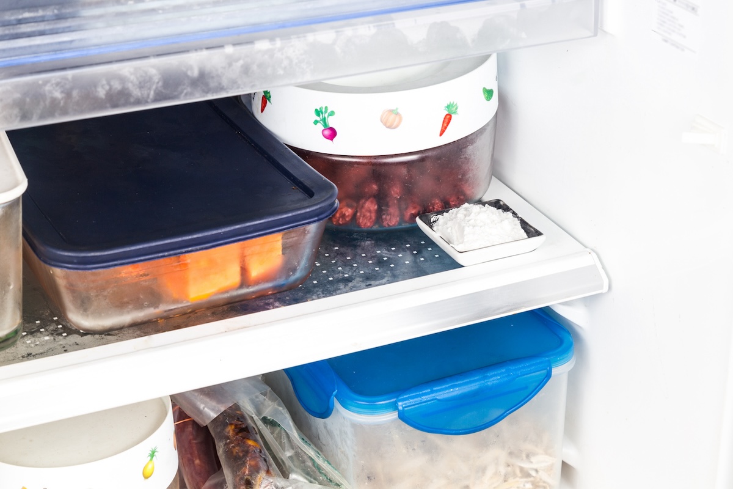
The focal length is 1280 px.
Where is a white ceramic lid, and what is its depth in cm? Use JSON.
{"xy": [385, 109], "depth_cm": 88.9}
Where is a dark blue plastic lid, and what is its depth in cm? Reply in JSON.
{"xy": [160, 186], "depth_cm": 86.8}
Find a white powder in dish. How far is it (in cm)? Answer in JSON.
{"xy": [477, 227], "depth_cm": 91.8}
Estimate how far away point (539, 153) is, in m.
0.959
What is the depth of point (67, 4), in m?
0.752
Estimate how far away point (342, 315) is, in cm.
85.2
